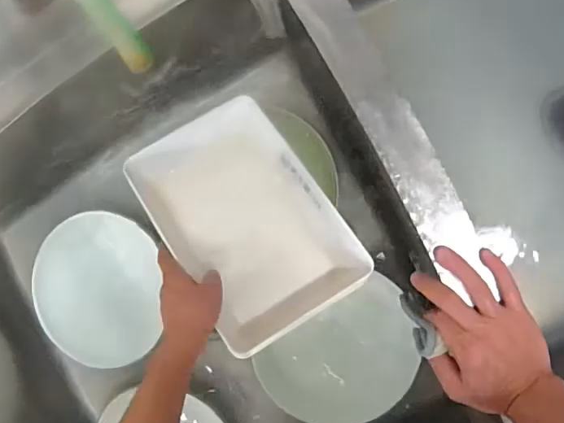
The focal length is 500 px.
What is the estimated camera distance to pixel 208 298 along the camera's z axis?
525 millimetres

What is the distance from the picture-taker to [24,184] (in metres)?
0.731

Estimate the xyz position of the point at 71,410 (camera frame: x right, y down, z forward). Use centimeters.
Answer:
(-34.3, 31.1, 70.9)

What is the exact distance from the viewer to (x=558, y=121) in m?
0.699

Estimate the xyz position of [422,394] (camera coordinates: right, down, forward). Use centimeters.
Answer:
(20.0, 25.5, 65.4)

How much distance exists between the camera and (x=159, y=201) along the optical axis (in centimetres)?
66.1

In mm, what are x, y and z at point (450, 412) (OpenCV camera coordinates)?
(238, 275, 629)

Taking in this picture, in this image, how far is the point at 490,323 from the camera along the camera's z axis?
0.418 metres

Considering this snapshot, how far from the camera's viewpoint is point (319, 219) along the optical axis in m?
0.637

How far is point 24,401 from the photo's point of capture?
0.700 m

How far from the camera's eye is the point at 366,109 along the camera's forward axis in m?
0.457

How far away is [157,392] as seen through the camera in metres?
0.422
